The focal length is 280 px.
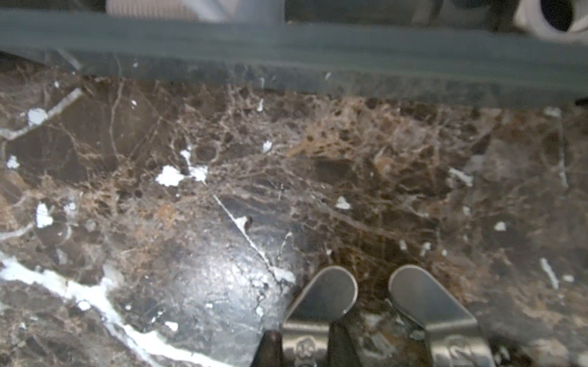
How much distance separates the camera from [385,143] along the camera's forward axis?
9.4cm

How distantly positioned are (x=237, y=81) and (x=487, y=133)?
8.5cm

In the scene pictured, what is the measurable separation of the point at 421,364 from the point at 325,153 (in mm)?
78

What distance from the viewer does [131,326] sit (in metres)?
0.12

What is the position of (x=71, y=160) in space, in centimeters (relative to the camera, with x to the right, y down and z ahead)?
(-9.2, -0.9, 12.0)

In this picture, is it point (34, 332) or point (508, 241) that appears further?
point (34, 332)

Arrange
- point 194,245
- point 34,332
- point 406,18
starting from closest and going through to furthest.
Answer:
point 406,18 → point 194,245 → point 34,332

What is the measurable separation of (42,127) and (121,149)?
38 mm

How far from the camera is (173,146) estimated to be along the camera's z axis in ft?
0.36

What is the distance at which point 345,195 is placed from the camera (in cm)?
9.8

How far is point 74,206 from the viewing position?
12.2 centimetres

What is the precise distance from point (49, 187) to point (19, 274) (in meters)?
0.04

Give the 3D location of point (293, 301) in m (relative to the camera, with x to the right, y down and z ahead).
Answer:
(0.000, 0.041, 0.105)

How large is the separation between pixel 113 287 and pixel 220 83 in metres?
0.09

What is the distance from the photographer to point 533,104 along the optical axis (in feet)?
0.26

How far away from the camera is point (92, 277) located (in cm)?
12.3

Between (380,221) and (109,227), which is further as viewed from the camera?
(109,227)

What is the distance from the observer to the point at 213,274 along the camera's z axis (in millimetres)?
111

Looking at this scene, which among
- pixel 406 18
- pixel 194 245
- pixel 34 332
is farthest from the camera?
pixel 34 332

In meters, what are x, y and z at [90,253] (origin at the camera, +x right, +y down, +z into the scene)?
(-0.086, 0.028, 0.122)

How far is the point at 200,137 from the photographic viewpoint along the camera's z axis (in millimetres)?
107

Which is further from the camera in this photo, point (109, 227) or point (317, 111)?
point (109, 227)

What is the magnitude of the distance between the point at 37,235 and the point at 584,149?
20.9 centimetres
